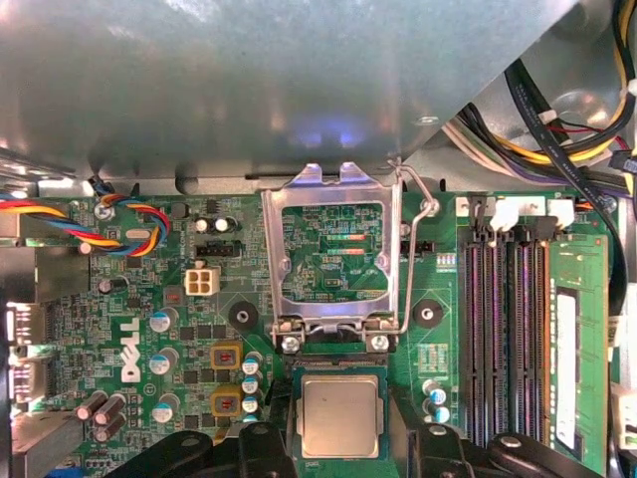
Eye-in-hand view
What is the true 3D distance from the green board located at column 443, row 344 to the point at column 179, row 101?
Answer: around 13.5 cm
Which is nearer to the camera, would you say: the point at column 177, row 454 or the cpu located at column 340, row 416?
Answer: the point at column 177, row 454
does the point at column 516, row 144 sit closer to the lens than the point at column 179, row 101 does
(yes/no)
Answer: no
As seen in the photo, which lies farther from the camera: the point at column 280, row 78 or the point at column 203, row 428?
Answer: the point at column 203, row 428
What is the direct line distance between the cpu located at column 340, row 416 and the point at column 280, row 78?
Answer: around 12.8 cm
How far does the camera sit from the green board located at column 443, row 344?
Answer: around 16.2 cm
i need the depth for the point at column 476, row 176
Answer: around 17.0 cm
